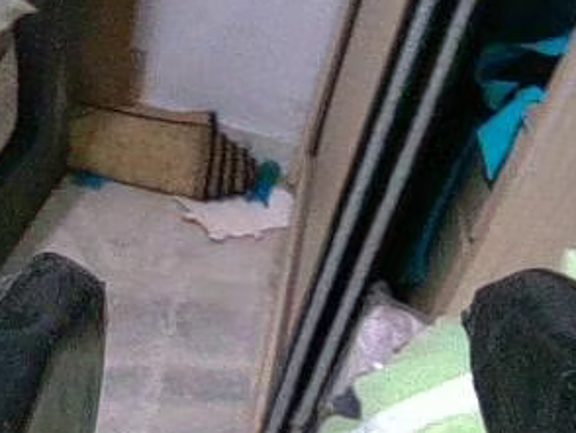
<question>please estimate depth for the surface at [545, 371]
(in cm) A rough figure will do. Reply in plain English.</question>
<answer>About 8 centimetres from the camera.</answer>
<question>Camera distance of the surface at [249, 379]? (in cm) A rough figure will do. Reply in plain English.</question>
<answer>That's 127 centimetres.</answer>
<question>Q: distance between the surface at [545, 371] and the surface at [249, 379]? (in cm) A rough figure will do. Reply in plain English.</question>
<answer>The distance is about 121 centimetres.</answer>
